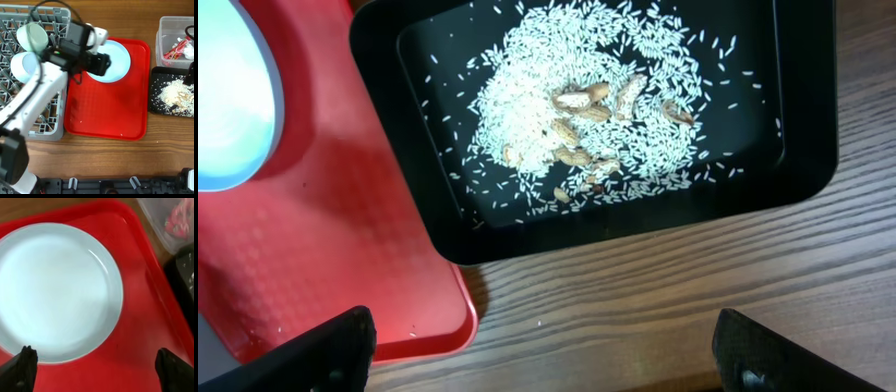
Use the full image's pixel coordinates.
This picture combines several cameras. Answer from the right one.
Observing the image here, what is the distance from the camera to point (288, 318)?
1.207 ft

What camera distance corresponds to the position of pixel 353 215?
311 millimetres

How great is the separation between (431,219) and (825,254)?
298 millimetres

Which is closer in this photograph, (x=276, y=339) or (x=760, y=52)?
(x=760, y=52)

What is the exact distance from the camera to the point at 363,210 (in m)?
0.307

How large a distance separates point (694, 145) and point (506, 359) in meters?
0.263

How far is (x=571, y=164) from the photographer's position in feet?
0.869

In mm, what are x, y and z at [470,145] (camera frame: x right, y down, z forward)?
(-56, -38, 272)

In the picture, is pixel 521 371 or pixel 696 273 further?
pixel 521 371

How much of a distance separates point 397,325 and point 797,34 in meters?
0.397

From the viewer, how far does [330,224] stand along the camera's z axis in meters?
0.317

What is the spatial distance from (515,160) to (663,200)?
0.114 m

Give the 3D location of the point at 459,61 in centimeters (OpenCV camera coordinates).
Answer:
(-6.0, -9.5, 25.1)

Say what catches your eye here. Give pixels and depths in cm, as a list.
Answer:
- beige rice-like food scraps [579,109]: 24.4 cm
- shallow black rectangular tray [766,163]: 24.7 cm

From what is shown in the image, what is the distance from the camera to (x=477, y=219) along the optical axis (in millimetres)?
295

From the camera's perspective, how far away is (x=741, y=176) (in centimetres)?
25.1

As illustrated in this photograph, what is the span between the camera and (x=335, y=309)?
13.94 inches

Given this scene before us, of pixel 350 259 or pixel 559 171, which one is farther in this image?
pixel 350 259
